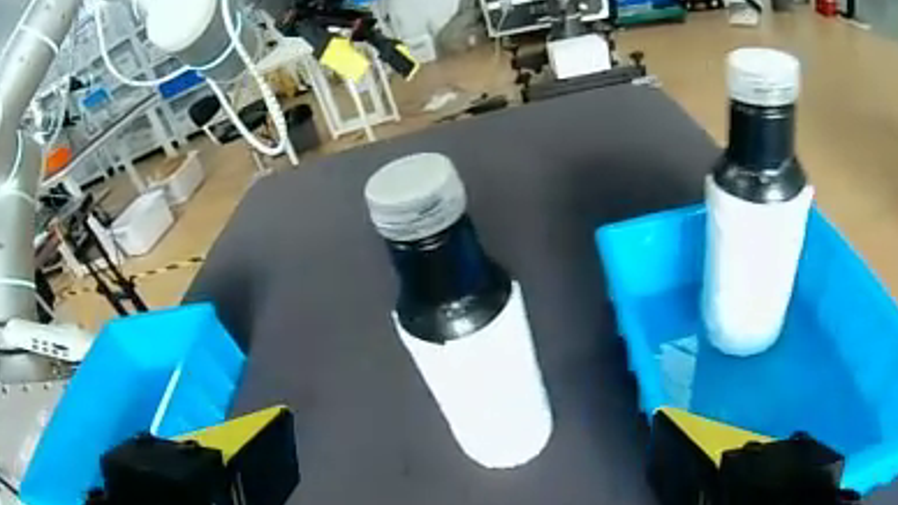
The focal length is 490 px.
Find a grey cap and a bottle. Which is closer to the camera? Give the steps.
Grey cap: at (415, 195), depth ≈ 18.9 cm
Bottle: at (760, 195), depth ≈ 23.4 cm
Compare the depths: 18.9 < 23.4
Closer: grey cap
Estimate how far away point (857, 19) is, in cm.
287.1
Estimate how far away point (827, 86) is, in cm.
214.5
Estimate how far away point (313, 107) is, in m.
3.10
